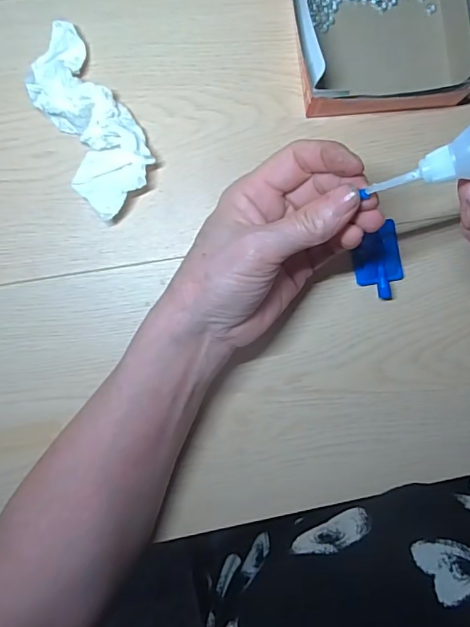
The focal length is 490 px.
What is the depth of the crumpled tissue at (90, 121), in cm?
33.0
